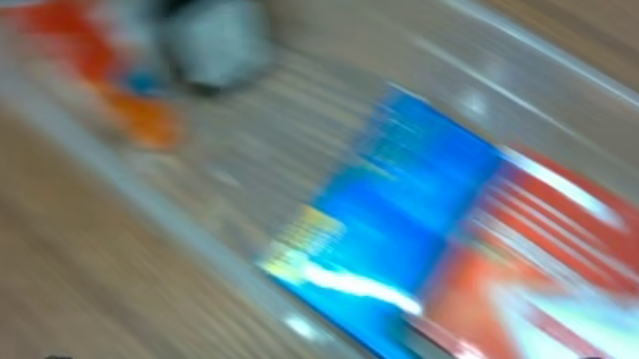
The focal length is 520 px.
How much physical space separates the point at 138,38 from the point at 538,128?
237mm

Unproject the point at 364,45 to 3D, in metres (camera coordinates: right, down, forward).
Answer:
(0.026, -0.079, 0.304)

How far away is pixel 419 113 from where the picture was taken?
9.73 inches

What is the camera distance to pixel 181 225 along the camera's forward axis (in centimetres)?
26.9

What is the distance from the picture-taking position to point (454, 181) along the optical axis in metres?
0.231

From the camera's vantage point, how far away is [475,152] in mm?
238

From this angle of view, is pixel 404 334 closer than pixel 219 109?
Yes

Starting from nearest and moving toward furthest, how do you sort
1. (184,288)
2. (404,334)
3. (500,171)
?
(404,334) < (500,171) < (184,288)

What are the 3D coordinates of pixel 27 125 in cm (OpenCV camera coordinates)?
(-16.7, -3.1, 29.3)

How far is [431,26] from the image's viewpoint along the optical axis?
12.09 inches

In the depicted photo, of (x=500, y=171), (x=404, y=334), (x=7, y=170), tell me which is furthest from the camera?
(x=7, y=170)

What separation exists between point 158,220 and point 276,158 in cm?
7.0

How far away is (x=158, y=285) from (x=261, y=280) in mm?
53

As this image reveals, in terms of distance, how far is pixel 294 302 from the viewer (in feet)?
0.829

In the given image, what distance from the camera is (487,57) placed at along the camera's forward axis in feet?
0.978

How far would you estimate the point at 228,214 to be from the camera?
270mm

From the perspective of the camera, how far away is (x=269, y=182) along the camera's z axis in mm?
276

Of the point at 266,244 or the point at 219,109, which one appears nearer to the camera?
the point at 266,244

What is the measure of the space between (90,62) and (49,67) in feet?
0.082

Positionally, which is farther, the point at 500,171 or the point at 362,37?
the point at 362,37

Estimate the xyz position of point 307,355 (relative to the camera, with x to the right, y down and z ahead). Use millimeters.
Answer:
(-6, 85, 244)

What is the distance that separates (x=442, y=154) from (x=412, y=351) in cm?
9.0

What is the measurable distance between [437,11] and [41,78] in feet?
0.781
